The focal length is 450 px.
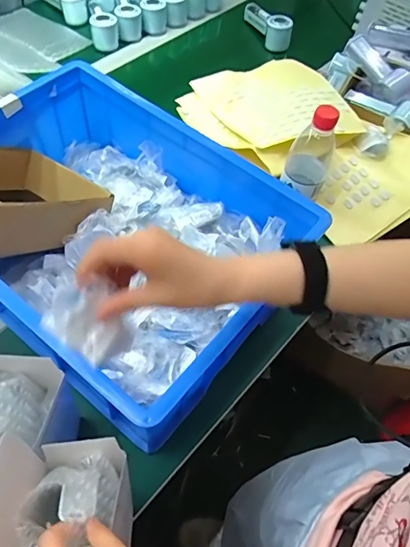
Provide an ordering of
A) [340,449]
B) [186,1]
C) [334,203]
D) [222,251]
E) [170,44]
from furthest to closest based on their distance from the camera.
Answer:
[170,44] → [186,1] → [334,203] → [222,251] → [340,449]

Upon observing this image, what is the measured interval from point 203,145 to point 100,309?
0.34 m

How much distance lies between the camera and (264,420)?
130.5 centimetres

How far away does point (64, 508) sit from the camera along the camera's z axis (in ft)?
1.19

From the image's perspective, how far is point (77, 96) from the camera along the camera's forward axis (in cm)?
71.8

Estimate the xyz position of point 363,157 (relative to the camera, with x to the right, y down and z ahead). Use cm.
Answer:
(26.5, -19.4, 74.5)

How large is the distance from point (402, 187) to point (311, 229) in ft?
0.85

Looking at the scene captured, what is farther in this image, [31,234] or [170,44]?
[170,44]

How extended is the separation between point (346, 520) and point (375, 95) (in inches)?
30.63

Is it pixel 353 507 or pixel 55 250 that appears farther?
pixel 55 250

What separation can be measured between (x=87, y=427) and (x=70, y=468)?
19.5cm

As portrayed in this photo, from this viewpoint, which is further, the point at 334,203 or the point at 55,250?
the point at 334,203

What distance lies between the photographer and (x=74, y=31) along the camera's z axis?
3.285ft

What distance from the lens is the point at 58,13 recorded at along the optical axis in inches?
41.20

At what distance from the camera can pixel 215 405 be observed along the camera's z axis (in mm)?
587

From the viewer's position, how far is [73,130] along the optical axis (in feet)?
2.46

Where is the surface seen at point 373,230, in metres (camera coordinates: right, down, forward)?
(0.270, -0.069, 0.718)

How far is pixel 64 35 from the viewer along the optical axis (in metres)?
1.01

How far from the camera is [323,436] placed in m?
1.30

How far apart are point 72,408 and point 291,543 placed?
29.7 centimetres

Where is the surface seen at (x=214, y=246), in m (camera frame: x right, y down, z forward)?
(0.012, -0.036, 0.583)

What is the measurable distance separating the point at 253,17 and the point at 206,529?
1247 mm

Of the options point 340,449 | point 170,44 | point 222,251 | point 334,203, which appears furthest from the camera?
point 170,44
